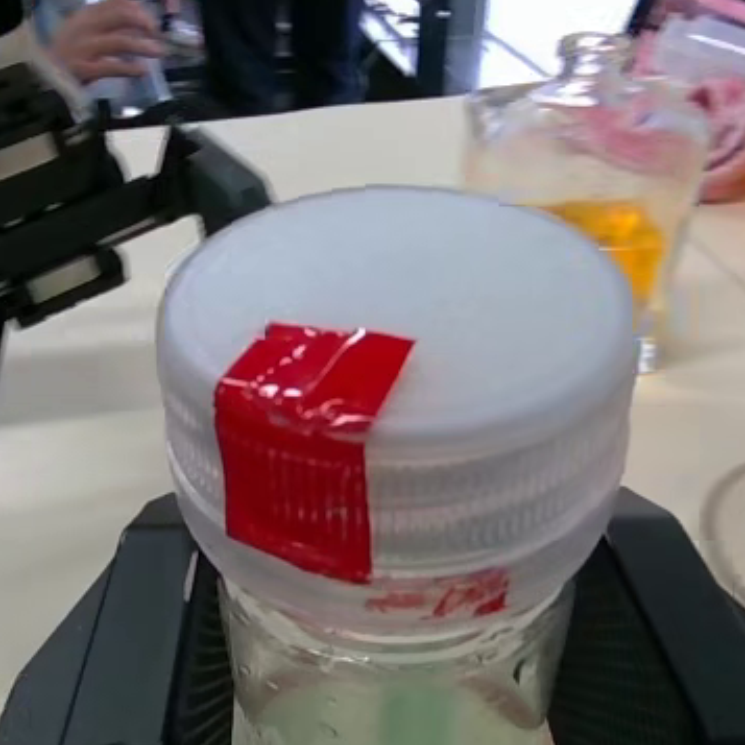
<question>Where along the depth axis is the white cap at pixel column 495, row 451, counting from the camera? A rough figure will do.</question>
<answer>2 inches</answer>
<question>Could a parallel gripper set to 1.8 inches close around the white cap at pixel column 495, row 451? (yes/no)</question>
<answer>yes</answer>
